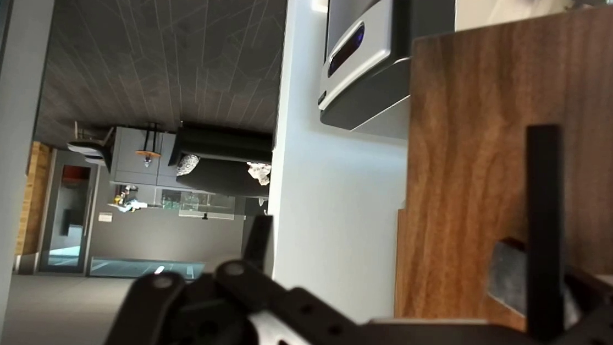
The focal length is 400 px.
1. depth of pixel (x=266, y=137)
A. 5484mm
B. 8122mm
A
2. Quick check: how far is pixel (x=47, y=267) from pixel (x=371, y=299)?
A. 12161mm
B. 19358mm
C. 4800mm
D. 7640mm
D
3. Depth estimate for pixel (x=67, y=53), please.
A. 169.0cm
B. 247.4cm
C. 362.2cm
C
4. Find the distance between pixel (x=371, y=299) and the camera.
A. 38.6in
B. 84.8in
A
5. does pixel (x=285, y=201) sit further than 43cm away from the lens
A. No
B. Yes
B
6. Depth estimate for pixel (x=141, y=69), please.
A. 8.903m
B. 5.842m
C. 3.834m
C
